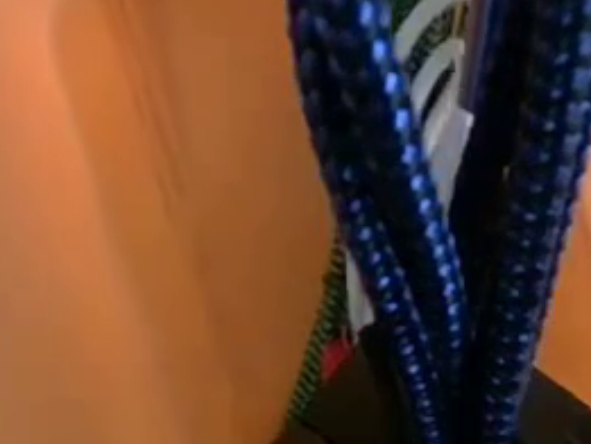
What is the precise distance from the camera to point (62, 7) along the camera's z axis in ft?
0.554

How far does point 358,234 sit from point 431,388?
0.018 m

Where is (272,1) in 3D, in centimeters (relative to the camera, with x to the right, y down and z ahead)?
(-0.5, -4.9, 16.4)

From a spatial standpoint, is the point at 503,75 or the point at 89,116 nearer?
the point at 503,75

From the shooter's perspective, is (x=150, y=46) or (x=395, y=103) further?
(x=150, y=46)

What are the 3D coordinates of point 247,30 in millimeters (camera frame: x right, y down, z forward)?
(-10, -43, 165)

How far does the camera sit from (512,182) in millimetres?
64

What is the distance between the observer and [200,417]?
17.4 cm

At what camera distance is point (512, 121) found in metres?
0.063

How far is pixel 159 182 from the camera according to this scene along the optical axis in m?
0.170

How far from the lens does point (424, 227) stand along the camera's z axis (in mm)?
65

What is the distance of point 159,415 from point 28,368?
0.108 feet

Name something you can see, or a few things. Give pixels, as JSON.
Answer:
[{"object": "dark blue USB-C cable", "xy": [395, 159]}]

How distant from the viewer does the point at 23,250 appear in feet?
0.573

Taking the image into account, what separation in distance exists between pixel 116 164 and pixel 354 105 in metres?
0.120

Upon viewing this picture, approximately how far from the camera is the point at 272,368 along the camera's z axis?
172 mm

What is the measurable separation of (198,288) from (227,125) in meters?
0.038

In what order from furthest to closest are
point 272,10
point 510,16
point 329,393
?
point 272,10
point 329,393
point 510,16
